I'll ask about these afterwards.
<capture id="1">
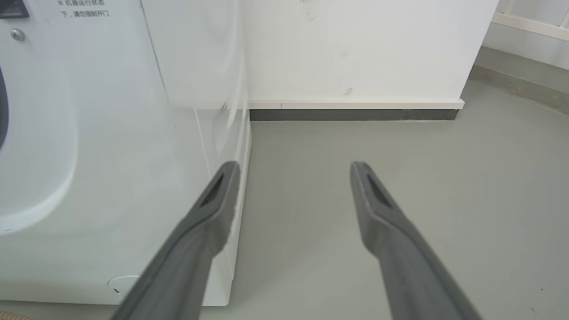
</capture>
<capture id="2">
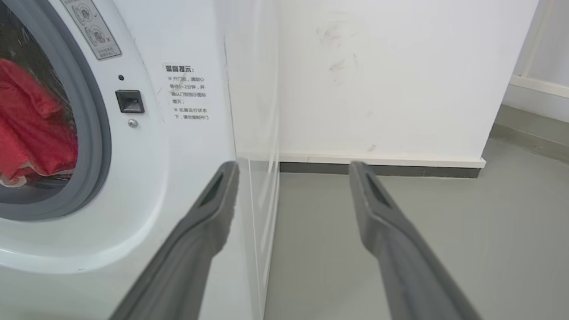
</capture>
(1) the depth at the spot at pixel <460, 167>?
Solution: 93.1 centimetres
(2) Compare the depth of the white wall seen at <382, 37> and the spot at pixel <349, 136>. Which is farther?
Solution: The spot at pixel <349, 136>
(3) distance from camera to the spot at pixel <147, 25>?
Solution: 21.3 centimetres
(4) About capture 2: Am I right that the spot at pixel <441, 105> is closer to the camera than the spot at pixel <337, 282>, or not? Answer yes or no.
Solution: No
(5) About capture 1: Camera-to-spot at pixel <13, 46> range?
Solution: 20.6 centimetres
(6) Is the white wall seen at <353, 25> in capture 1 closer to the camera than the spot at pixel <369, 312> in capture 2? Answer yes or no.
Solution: No
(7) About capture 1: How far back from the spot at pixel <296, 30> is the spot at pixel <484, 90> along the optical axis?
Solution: 33.7 centimetres
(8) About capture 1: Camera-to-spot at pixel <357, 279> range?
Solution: 53.6 centimetres
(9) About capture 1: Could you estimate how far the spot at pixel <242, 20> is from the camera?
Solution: 71.7 centimetres
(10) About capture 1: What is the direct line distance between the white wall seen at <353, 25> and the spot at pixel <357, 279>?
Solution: 63.0 centimetres
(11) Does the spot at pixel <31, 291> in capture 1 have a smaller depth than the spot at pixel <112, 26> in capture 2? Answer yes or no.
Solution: No
